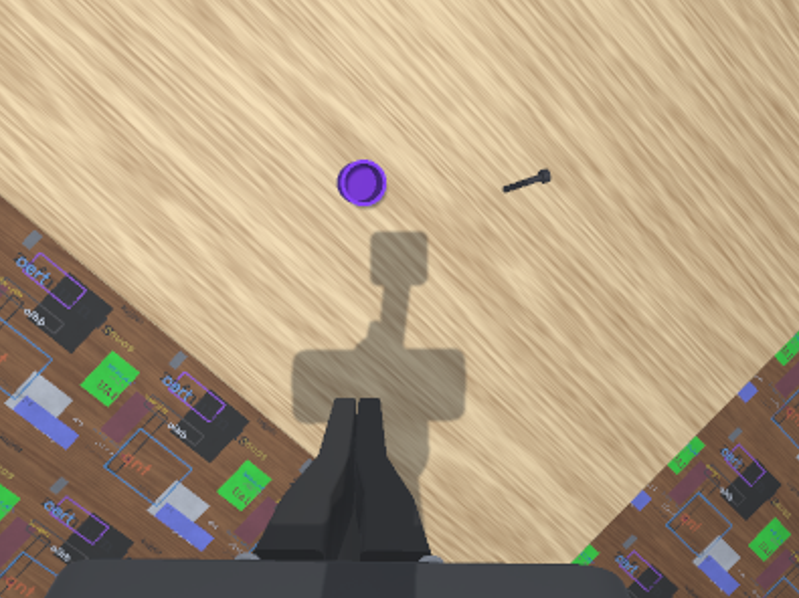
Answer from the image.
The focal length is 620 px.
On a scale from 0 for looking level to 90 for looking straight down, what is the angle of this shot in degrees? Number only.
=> 75
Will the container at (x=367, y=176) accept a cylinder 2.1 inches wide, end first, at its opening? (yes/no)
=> no
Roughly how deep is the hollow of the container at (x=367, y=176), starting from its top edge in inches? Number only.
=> 1.4
